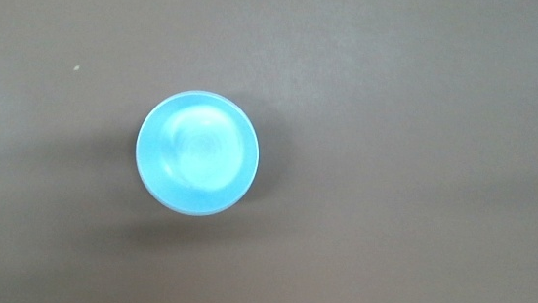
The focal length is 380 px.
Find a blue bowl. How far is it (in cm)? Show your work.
Pixel: (197, 151)
Opposite edges: (197, 91), (197, 214)
Span in pixels = 214 − 91 = 123 px
Physical span ≈ 12.5 cm
Depth = focal length × physical span ÷ span in pixels = 380 × 12.5 ÷ 123 = 38.6 cm
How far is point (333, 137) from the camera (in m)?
0.411
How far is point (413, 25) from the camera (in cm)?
38.5
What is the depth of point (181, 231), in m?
0.438
